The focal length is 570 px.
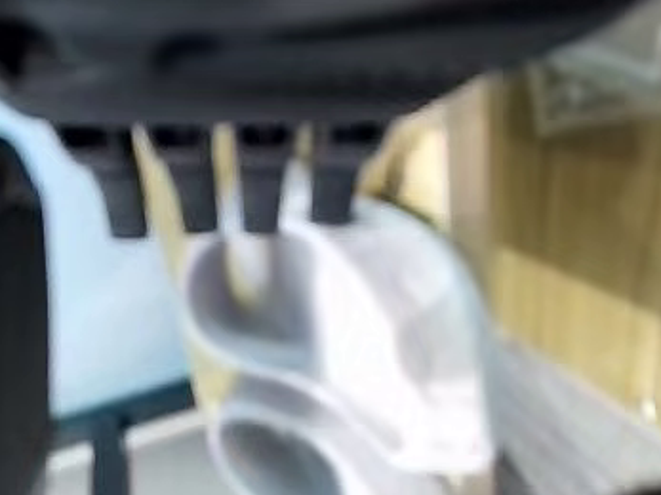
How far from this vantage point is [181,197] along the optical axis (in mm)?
133

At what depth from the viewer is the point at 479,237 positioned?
0.642 ft

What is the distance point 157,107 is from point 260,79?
0.052 ft

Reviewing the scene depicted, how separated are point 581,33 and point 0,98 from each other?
6.8cm

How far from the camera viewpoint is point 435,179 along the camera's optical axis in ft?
0.615

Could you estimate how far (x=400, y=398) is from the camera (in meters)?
0.192

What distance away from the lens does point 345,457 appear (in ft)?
0.702

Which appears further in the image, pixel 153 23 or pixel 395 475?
pixel 395 475

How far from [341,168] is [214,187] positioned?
3.4cm

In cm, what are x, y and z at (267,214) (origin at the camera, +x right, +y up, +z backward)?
(-1.5, 0.9, -13.8)

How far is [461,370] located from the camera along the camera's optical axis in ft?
0.602

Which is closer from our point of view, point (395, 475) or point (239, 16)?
point (239, 16)

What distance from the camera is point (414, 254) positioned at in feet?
0.618

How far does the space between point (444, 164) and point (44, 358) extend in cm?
13.4

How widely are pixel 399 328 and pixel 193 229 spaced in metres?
0.077

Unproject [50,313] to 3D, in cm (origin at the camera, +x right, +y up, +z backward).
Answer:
(-4.5, -1.1, -8.8)

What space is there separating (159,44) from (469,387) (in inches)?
6.03

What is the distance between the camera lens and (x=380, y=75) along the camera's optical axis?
0.228 ft

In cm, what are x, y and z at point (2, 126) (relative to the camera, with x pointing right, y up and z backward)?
(-23.1, 8.7, -37.8)

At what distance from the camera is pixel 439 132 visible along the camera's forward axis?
7.16 inches
